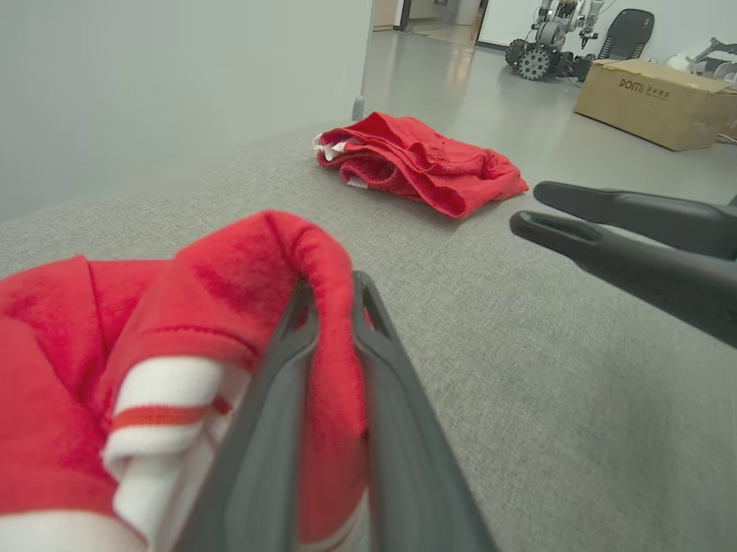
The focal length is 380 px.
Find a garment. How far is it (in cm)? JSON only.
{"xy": [393, 156], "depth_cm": 30.3}
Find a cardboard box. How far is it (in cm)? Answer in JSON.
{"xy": [665, 104], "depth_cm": 192.0}
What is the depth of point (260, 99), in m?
0.813
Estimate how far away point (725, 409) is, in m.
0.212
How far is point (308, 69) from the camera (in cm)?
88.0
